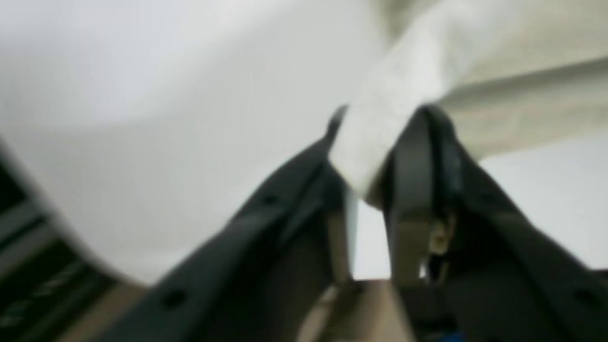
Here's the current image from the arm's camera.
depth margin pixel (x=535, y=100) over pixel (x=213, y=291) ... 0.058m.
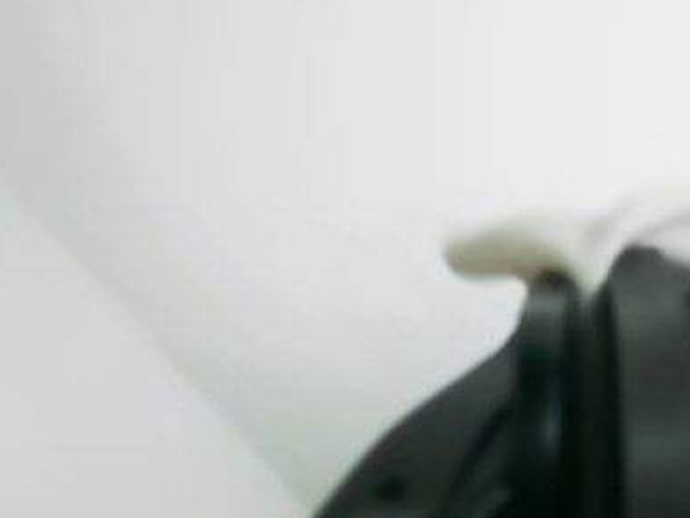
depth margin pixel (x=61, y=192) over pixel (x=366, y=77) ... 0.069m.
